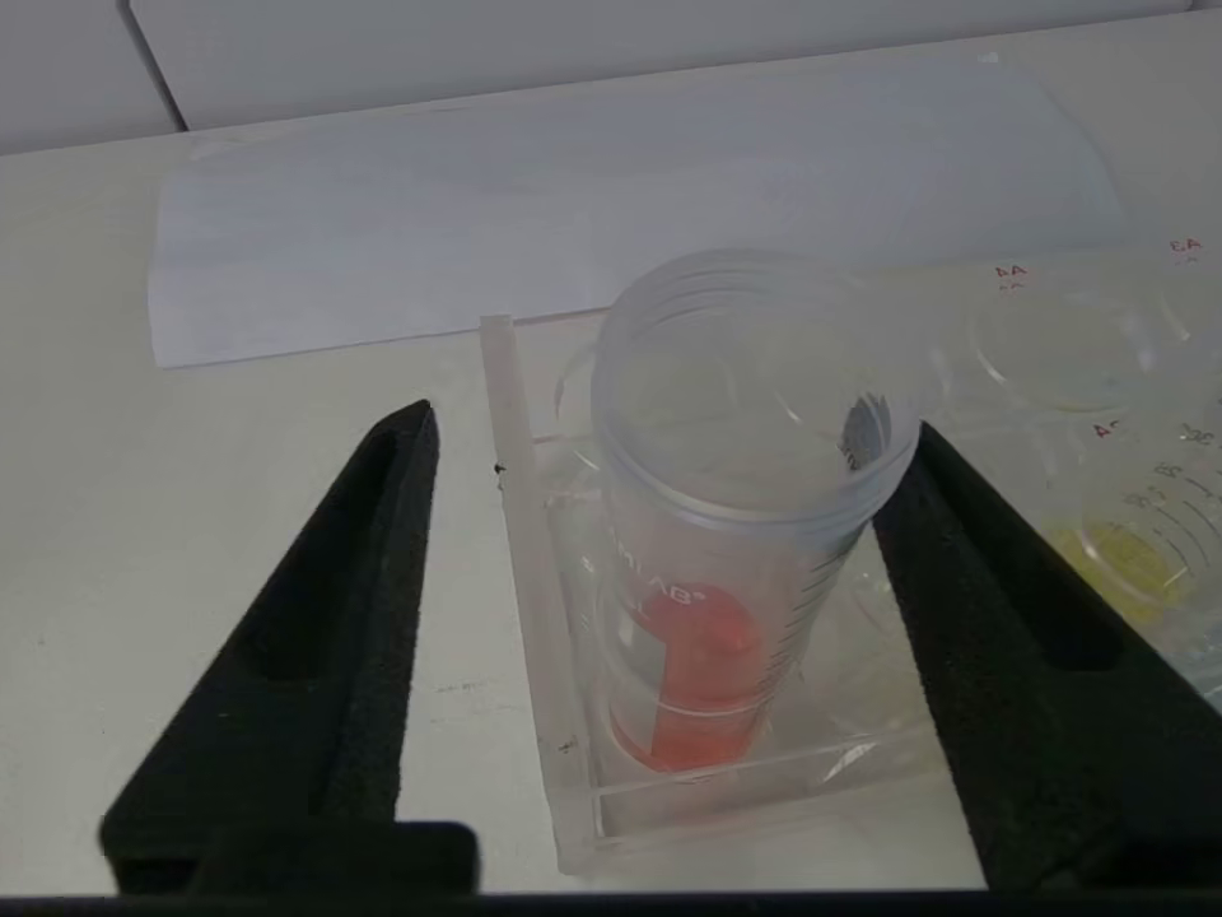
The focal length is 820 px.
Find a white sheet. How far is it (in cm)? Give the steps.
Position in the image: (358, 231)
Opposite edges: (154, 255), (1081, 134)
Size in the image = √((1081 − 154)² + (255 − 134)²) = 935 px
Real size ≈ 31.0 cm
Distance = focal length × real size / size in the image = 820 × 31.0 / 935 = 27.2 cm
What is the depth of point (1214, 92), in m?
0.30
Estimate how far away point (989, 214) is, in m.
0.26
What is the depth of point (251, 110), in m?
0.30
